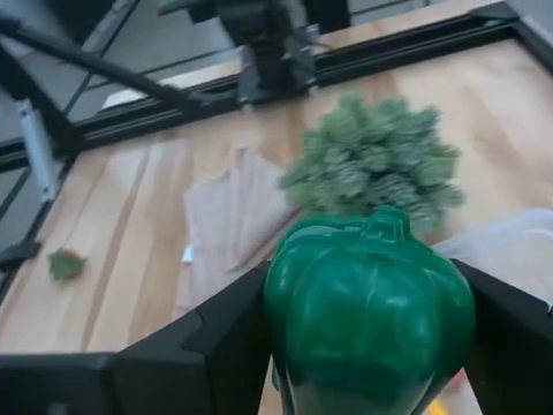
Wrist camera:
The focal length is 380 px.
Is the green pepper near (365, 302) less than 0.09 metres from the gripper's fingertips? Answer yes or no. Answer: yes
